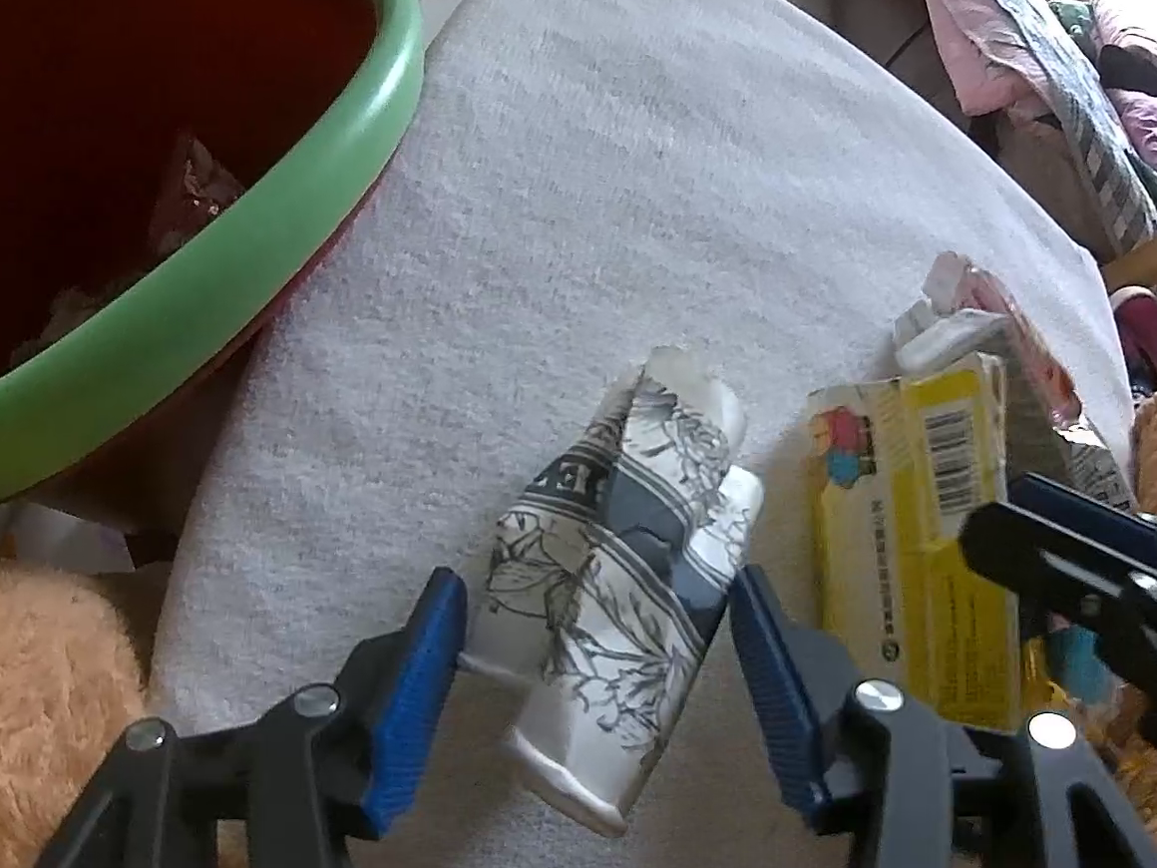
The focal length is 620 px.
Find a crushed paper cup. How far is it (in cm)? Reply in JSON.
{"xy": [614, 563], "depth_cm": 10.0}
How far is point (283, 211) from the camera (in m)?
0.10
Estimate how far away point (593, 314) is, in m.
0.17
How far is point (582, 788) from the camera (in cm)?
8.4
